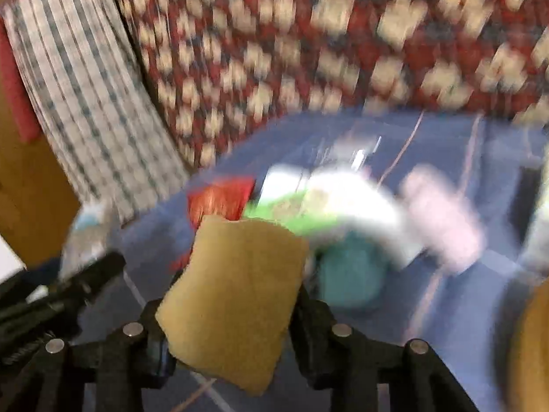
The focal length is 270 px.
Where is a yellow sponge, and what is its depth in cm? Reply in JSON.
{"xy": [223, 319], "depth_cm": 7.4}
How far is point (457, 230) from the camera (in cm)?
12.4
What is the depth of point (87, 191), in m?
0.830
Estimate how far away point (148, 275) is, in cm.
27.9
